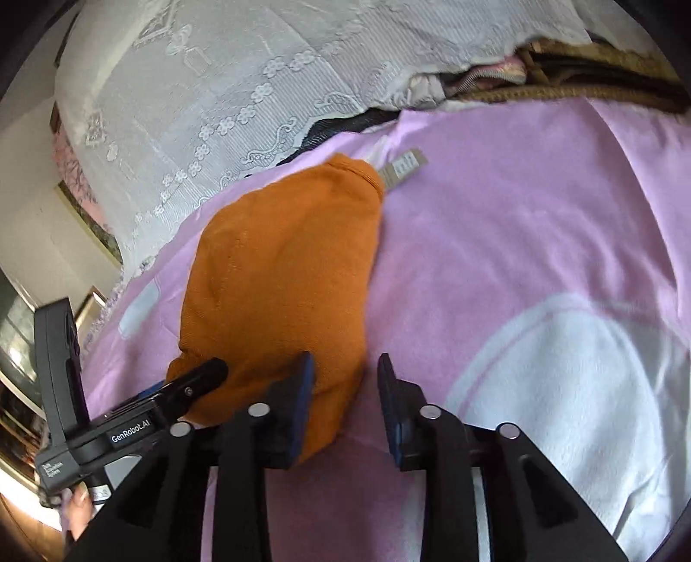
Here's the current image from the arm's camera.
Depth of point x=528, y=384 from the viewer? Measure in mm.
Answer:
~87 millimeters
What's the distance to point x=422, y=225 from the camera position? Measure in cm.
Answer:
~19.0 centimeters
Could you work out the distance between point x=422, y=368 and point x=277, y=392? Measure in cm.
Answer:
~6.8 centimeters
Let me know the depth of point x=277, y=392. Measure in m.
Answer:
~0.090 meters
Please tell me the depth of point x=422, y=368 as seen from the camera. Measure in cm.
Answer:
~11.9 centimeters
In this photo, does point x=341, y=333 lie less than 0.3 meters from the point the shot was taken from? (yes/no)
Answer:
yes
